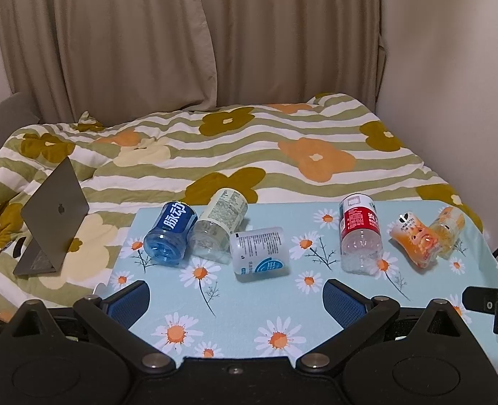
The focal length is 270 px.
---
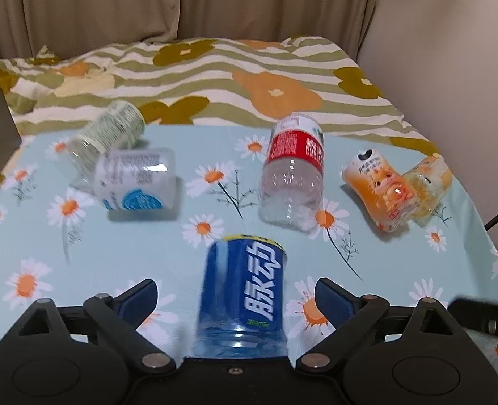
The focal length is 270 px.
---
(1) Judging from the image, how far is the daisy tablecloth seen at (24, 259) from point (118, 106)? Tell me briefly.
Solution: Straight line: 8.2 inches.
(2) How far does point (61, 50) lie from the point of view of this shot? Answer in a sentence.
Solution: I'd say 43.1 inches.
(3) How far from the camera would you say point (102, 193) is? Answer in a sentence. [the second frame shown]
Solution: Point (102, 193) sits about 8.8 inches away.
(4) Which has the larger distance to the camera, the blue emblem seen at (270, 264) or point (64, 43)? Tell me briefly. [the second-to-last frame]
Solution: Point (64, 43), by depth.
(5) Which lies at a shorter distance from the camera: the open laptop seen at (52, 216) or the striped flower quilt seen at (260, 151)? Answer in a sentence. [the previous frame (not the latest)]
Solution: The open laptop is closer to the camera.
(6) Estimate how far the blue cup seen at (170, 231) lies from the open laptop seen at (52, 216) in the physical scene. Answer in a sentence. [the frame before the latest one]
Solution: The distance is about 18.6 inches.
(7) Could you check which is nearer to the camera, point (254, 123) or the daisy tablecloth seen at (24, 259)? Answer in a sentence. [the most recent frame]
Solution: That would be the daisy tablecloth seen at (24, 259).
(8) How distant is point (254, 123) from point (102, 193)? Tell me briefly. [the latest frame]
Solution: Estimated: 20.3 inches.
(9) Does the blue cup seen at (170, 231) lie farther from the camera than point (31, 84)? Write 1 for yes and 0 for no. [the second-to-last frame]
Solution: 0
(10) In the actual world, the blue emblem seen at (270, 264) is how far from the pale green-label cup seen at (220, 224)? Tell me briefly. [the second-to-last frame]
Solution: Roughly 3.6 inches.
